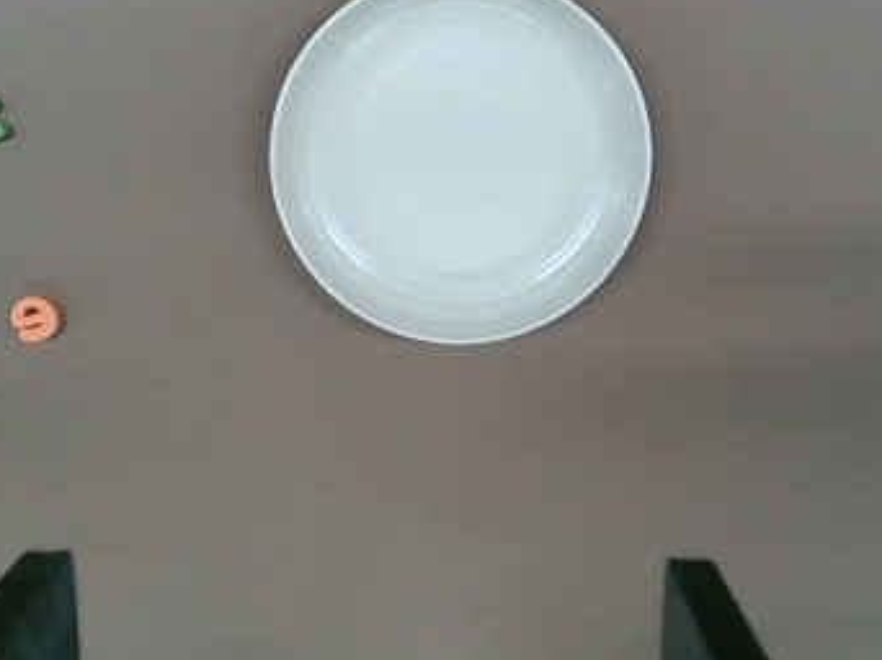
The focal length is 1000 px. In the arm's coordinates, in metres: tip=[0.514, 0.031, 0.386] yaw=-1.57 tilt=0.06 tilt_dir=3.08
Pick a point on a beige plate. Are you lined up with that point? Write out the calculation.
Beige plate: pixel (462, 153)
Spot straight below the gripper: (420, 200)
Gap right in the image ≈ 0.023 m
Gap up in the image ≈ 0.026 m
Image right, in the arm's axes = (cos(yaw), sin(yaw)) = (cos(-1.57), sin(-1.57)) = (0.001, -1.000)
Image up, in the arm's axes = (-sin(yaw), cos(yaw)) = (1.000, 0.001)
Move = gap right × image right + gap up × image up = 0.023 × (0.001, -1.000) + 0.026 × (1.000, 0.001) = (0.026, -0.023) m
Target = tip + move = (0.514, 0.031) + (0.026, -0.023) = (0.540, 0.008) m
Length of the move = √(0.026² + (-0.023)²) = 0.035 m
Lined up (within 0.02 m)? 0.035 ≥ 0.02, so no
